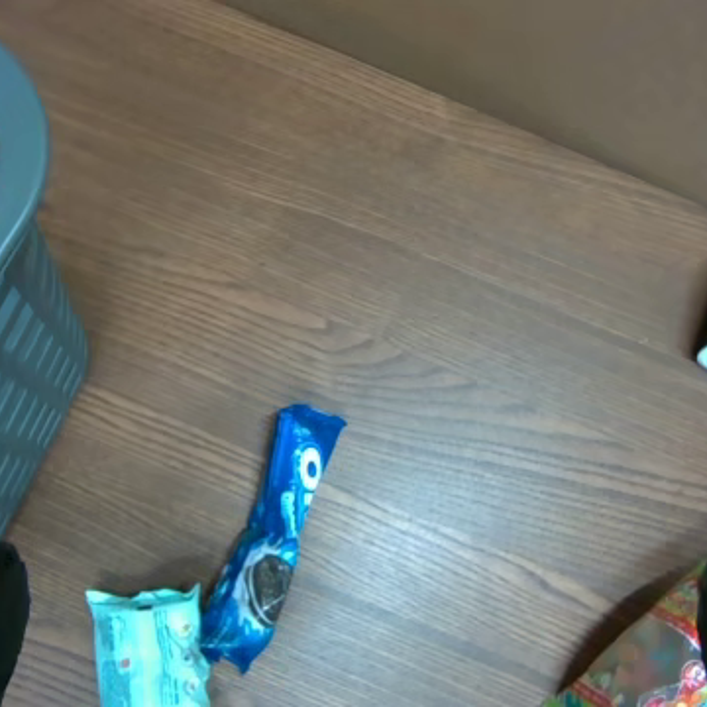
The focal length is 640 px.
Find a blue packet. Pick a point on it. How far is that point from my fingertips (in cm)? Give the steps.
Where the fingertips would meet: at (348, 582), depth ≈ 9.5 cm
Blue packet: at (248, 596), depth ≈ 43.6 cm
Ahead = object depth - fingertip depth = 43.6 - 9.5 = 34.1 cm
Right of the fingertips ≈ -7.2 cm
Down from the fingertips ≈ 13.0 cm
Total distance = sqrt(ahead^2 + right^2 + down^2) = sqrt(34.1^2 + (-7.2)^2 + 13.0^2) = 37.2 cm
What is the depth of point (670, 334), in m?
0.567
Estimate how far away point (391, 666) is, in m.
0.465
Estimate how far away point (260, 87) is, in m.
0.584
